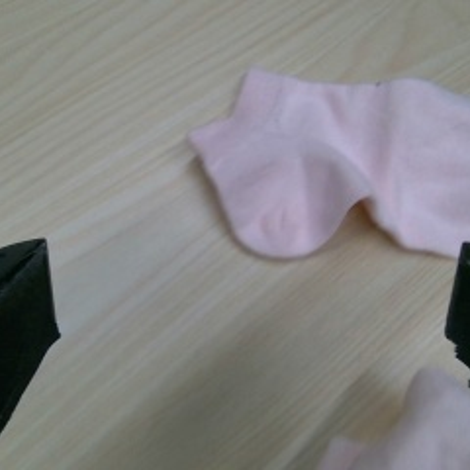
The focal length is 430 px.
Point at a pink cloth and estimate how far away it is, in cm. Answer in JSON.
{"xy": [461, 177], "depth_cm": 18.4}
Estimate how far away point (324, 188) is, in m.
0.19
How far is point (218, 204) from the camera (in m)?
0.19
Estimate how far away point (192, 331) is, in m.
0.17
